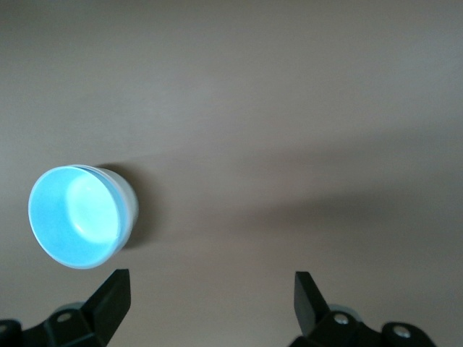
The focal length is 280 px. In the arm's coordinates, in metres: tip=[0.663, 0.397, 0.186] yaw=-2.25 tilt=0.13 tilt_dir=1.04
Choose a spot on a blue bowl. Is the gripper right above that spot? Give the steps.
Blue bowl: at (78, 215)
Where the gripper would land: (242, 201)
Error right in the image ≈ -0.205 m
Error up in the image ≈ -0.017 m
Image right, in the arm's axes = (cos(yaw), sin(yaw)) = (cos(-2.25), sin(-2.25)) = (-0.628, -0.778)
Image up, in the arm's axes = (-sin(yaw), cos(yaw)) = (0.778, -0.628)
Move = error right × image right + error up × image up = -0.205 × (-0.628, -0.778) + (-0.017) × (0.778, -0.628) = (0.116, 0.170) m
Goal = tip + move = (0.663, 0.397) + (0.116, 0.170) = (0.779, 0.567) m
Distance to move = √(0.116² + 0.170²) = 0.206 m
Lined up (within 0.02 m)? 0.206 ≥ 0.02, so no
